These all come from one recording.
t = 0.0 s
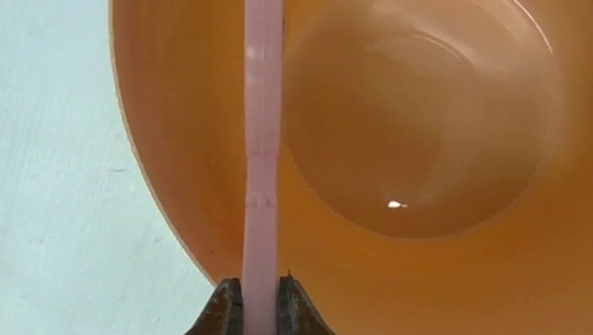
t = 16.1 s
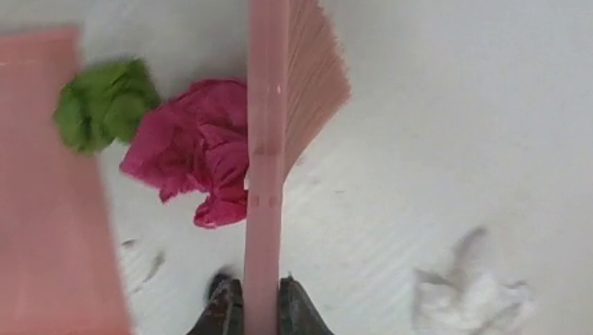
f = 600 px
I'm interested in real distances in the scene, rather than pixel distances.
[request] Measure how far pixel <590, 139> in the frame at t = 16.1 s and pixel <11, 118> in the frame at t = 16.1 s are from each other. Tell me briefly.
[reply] Best guess: 25.8 centimeters.
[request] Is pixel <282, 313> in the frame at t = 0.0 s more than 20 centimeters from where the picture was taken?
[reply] no
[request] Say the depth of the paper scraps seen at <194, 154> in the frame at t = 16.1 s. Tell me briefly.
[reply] About 24.5 centimeters from the camera.
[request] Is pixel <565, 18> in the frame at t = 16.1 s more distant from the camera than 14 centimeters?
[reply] yes
